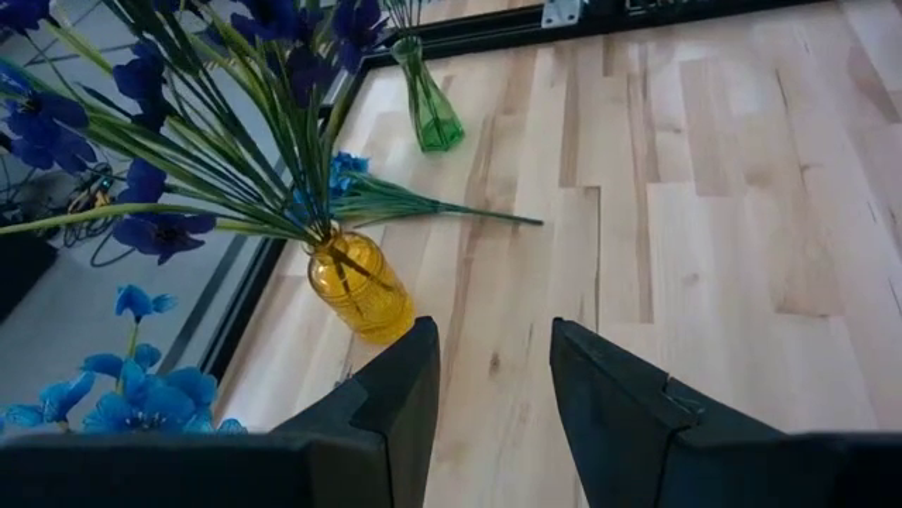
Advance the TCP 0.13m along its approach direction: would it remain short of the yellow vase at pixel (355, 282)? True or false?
True.
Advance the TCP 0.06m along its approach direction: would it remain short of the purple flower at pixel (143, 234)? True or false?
True.
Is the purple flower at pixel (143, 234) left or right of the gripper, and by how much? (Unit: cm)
Left by 15.2cm.
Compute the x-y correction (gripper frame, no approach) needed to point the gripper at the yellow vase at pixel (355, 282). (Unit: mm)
Left by 92mm / down by 91mm.
